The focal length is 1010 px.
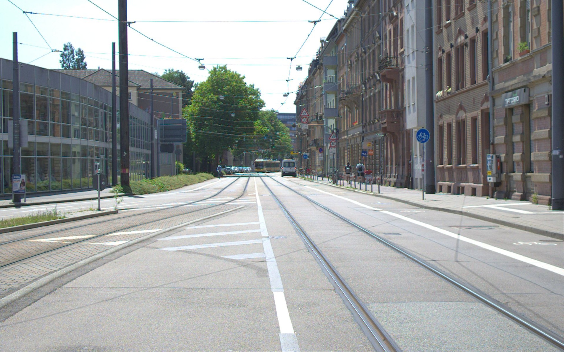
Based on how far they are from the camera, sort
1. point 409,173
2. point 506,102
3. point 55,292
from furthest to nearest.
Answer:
point 409,173 > point 506,102 > point 55,292

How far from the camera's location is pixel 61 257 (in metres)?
16.4

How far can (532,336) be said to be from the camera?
8934 mm

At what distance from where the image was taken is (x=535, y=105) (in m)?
34.4

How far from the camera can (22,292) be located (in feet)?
39.6

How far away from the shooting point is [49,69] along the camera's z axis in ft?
186

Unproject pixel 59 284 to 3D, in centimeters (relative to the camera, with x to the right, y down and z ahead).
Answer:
(-280, 141, 1281)

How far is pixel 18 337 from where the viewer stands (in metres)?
8.97

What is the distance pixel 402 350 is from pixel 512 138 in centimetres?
2947

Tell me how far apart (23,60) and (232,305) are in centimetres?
4491

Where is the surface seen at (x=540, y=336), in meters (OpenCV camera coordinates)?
(2.33, 1.46, 9.01)

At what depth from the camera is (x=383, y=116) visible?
76692 mm

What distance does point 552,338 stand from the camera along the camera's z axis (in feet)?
29.5

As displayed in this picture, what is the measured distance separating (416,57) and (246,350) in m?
48.5

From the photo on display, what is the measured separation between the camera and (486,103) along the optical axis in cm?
4098

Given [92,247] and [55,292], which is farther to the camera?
[92,247]

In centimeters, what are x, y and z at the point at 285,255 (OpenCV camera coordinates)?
(10, 138, 1688)

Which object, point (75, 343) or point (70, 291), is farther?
point (70, 291)

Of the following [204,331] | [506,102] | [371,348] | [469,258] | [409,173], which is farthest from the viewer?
[409,173]

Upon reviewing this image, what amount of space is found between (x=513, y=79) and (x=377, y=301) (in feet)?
87.9

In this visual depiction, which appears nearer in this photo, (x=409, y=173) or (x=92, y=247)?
(x=92, y=247)

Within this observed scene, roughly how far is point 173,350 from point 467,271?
688cm

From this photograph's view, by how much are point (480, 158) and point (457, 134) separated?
17.9 feet
